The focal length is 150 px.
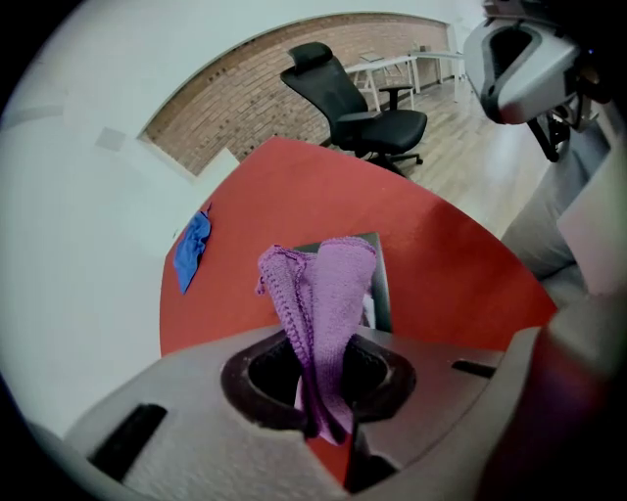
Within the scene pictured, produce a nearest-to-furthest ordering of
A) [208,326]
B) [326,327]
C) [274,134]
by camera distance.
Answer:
[326,327]
[208,326]
[274,134]

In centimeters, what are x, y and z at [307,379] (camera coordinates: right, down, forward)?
(-0.4, 7.5, 6.9)

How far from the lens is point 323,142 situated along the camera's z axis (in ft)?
5.33

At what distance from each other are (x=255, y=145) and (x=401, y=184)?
1.67 meters

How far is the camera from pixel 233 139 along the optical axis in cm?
115.3

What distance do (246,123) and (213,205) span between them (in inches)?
50.70

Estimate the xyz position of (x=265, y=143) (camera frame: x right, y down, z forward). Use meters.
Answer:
(-0.200, -0.442, 0.522)

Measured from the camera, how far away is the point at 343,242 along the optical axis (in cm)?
9.4

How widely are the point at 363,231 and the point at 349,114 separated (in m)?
0.82

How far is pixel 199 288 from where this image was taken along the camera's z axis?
0.31 metres

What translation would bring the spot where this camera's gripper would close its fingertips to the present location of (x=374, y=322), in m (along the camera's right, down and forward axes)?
(0.051, 0.018, 0.020)

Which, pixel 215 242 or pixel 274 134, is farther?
pixel 274 134

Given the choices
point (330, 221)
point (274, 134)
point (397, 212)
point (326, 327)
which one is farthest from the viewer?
point (274, 134)

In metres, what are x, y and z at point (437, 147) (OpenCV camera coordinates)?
(1.185, -0.984, 1.003)

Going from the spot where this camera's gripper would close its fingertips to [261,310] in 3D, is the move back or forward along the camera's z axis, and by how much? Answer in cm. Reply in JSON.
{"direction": "forward", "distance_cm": 9.3}

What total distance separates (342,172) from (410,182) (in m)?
0.12

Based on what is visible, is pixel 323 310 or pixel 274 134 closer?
pixel 323 310

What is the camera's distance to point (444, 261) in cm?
12.8

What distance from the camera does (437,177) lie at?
2.972 feet

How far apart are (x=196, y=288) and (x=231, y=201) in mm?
270

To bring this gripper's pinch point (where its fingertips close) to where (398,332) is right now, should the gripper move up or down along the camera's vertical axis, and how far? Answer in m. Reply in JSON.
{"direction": "down", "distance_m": 0.029}

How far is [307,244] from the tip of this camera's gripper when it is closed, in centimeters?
12.3

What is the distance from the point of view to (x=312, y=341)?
7.5cm

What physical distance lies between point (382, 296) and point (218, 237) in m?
0.40

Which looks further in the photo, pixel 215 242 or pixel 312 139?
pixel 312 139

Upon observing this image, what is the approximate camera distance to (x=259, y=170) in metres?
0.41

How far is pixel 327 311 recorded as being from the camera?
79 millimetres
